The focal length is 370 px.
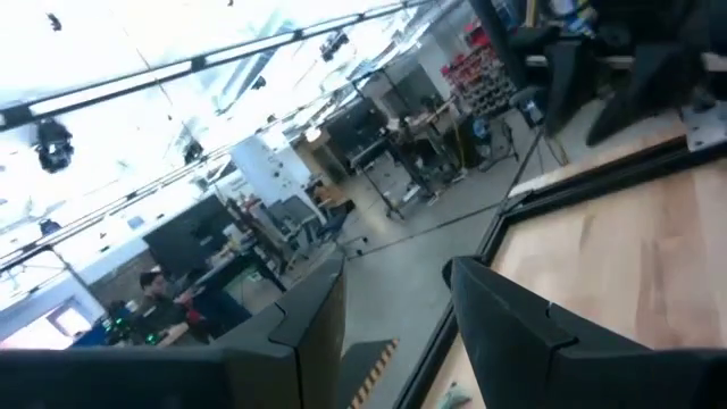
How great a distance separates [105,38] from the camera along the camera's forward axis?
3.09 metres

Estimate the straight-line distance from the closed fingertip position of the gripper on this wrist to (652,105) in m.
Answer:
0.27

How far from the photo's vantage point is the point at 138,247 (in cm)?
382.3

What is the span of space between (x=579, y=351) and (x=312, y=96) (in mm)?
4803

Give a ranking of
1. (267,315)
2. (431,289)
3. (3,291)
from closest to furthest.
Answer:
(267,315) → (431,289) → (3,291)

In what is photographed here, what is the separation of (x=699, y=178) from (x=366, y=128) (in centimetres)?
392.7

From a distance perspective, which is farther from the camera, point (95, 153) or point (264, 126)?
point (264, 126)

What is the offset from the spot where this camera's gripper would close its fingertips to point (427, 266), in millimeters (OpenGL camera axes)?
(480, -449, -2857)

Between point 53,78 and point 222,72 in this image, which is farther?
point 222,72

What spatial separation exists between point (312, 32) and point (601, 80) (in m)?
4.67

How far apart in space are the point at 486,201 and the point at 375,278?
1224 mm

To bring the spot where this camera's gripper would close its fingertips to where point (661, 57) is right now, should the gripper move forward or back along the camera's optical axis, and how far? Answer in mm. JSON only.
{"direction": "forward", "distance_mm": 137}

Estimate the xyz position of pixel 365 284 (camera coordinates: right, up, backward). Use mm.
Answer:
(-15, -710, -3430)

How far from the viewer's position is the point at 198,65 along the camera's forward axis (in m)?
3.87

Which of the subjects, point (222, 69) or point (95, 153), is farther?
point (222, 69)

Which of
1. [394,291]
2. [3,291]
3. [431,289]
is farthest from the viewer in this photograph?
[3,291]

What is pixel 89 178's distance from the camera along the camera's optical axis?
3.75m

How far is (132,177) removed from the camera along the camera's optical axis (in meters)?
4.03

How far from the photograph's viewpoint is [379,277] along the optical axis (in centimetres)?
336.0

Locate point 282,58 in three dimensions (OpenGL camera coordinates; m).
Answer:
(-1.027, 1.821, -4.455)

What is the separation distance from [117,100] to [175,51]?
0.75 meters

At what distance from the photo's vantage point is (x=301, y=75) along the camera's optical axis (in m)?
4.56

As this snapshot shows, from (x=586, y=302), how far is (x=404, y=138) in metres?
3.64

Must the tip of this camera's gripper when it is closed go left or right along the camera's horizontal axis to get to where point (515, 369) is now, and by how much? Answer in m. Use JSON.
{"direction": "right", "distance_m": 0.018}

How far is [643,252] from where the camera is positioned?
1.363 ft

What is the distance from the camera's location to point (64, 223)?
146.08 inches

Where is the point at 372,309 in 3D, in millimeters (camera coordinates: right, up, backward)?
(41, -800, -2906)
